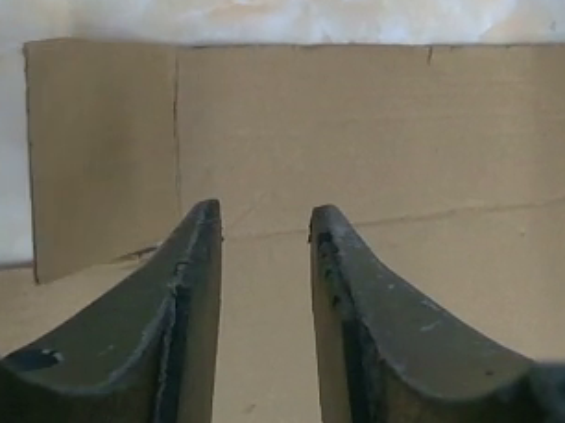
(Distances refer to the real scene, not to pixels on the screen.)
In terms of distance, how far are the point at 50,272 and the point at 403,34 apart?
13.9 centimetres

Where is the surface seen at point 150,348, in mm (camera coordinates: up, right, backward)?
(-15, -14, -80)

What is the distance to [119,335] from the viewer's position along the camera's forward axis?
0.08 metres

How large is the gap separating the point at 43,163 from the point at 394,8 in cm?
12.8

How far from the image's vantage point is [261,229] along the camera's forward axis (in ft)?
0.75

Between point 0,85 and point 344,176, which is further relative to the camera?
point 344,176

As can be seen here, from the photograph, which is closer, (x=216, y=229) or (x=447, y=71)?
(x=216, y=229)

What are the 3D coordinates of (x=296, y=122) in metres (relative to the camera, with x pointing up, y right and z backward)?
(0.029, 0.004, -0.230)

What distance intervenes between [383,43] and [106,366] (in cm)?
19.0

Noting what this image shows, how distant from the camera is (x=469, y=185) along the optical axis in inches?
10.34

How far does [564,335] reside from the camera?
29.0 centimetres

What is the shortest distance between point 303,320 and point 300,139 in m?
0.06

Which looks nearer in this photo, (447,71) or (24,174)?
(24,174)

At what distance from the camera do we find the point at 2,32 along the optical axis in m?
0.19

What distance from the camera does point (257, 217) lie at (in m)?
0.23

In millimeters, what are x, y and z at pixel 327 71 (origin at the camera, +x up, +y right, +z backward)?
(46, 15, -233)

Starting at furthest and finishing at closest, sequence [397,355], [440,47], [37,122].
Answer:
[440,47] > [37,122] > [397,355]

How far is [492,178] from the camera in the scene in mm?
267

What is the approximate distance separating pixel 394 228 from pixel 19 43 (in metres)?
0.14

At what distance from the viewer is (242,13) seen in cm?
21.8

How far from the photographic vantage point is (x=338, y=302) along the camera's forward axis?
9.7 cm

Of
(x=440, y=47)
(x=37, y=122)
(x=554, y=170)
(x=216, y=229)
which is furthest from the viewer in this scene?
(x=554, y=170)

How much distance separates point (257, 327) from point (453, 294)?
0.251 feet
